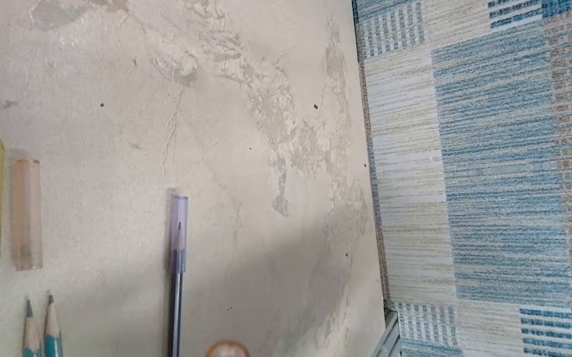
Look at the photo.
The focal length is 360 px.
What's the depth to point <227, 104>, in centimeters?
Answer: 30.2 cm.
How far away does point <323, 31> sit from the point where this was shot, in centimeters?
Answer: 50.8 cm.
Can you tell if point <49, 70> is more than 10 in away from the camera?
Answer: No.
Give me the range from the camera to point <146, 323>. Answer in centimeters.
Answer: 20.3 cm.
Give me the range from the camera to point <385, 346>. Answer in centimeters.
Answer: 60.9 cm.
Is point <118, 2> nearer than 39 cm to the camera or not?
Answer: Yes.
